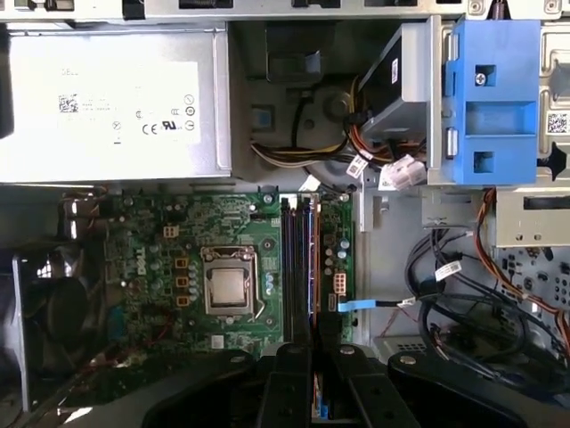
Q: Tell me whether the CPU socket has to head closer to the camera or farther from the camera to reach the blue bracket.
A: closer
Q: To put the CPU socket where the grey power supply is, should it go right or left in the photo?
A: left
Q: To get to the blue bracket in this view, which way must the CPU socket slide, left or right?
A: right
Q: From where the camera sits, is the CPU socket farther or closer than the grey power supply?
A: farther
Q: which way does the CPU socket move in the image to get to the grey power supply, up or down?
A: up
